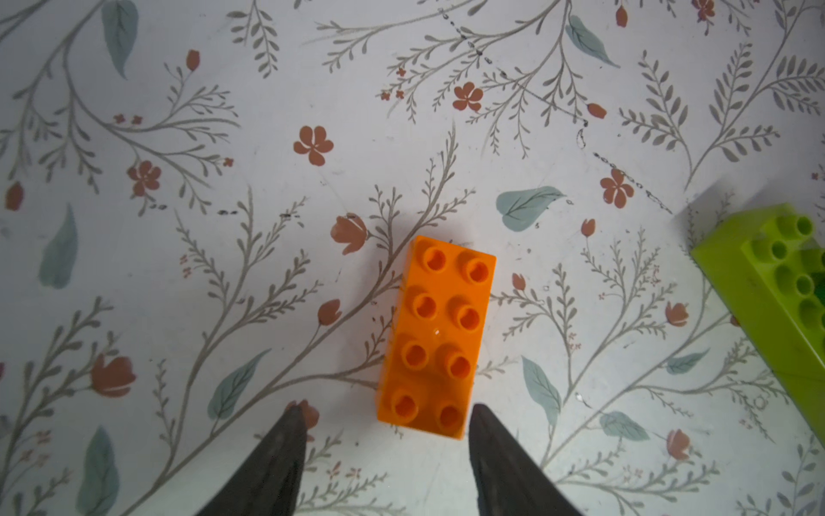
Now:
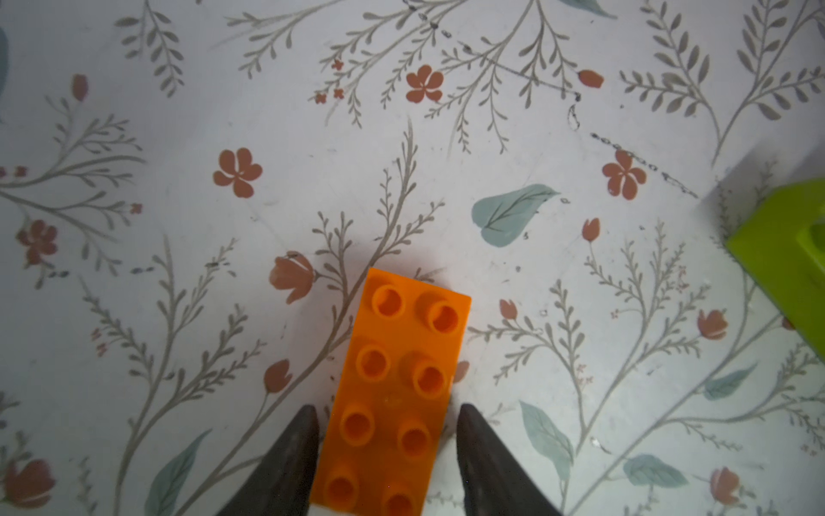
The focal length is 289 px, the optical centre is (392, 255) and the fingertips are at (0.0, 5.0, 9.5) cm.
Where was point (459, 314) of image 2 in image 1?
[489, 271]
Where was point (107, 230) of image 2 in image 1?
[202, 176]
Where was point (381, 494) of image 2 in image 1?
[435, 408]
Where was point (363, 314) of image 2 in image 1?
[414, 268]
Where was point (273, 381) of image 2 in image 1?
[326, 316]
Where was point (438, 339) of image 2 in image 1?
[475, 288]
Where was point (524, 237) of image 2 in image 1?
[536, 226]
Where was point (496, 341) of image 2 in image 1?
[507, 305]
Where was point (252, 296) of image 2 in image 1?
[315, 244]
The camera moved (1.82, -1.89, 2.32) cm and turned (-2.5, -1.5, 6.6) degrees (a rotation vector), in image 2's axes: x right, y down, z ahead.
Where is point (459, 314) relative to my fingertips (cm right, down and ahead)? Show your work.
Match in image 1: (489, 271)
Lens distortion: small
Corrected for the turn = (489, 271) rotated by (2.5, 1.5, -6.6) degrees = (498, 247)
Parallax in y = 247 - 314 = -67 px
Pixels from centre = 247 - 255 = -8 px
Depth = (focal length * move down - pixels from centre * move ahead) / parallax = (289 * (-1.89) - (-8) * 2.32) / (-67) = (-546.21 - (-18.56)) / (-67) = -527.65 / (-67) = 7.9 cm
Right of the camera = (x - centre x) * depth / focal length = (459 - 392) * 7.9 / 289 = 1.8 cm
Down from the camera = (y - centre y) * depth / focal length = (314 - 255) * 7.9 / 289 = 1.6 cm
Offset = (right, down, depth) - fingertips = (1.8, 1.6, 7.9) - (0.0, 5.0, 9.5) = (1.8, -3.4, -1.6) cm
Would the fingertips close on that exact spot? no
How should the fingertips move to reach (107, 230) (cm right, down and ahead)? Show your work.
Match in image 1: (202, 176)
Lens distortion: small
Corrected for the turn = (202, 176) rotated by (2.5, 1.5, -6.6) degrees = (202, 186)
Parallax in x = 202 - 107 = 95 px
Pixels from centre = 202 - 392 = -190 px
Depth = (focal length * move right - pixels from centre * move ahead) / parallax = (289 * 1.82 - (-190) * 2.32) / 95 = (525.98 - (-440.8)) / 95 = 966.78 / 95 = 10.2 cm
Right of the camera = (x - centre x) * depth / focal length = (107 - 392) * 10.2 / 289 = -10.1 cm
Down from the camera = (y - centre y) * depth / focal length = (230 - 255) * 10.2 / 289 = -0.9 cm
Offset = (right, down, depth) - fingertips = (-10.1, -0.9, 10.2) - (0.0, 5.0, 9.5) = (-10.1, -5.9, 0.7) cm
Would the fingertips close on that exact spot? no
